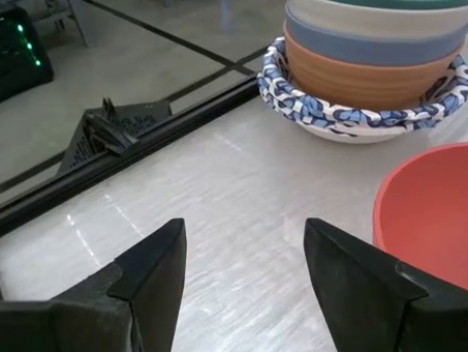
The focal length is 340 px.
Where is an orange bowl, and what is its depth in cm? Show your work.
Pixel: (374, 87)
Endpoints: (288, 63), (437, 79)
Size in pixels = √((437 − 288)² + (79 − 63)²) = 150 px
Actual size ≈ 12.0 cm
Depth = focal length × actual size / size in pixels = 340 × 12.0 / 150 = 27.2 cm
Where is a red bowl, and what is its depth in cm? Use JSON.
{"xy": [457, 209], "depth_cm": 22.8}
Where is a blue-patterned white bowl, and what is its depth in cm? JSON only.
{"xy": [331, 118], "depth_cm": 26.1}
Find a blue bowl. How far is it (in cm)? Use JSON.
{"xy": [345, 48], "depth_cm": 25.1}
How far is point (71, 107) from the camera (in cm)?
172.0
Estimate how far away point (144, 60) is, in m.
2.019
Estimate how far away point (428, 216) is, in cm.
22.8
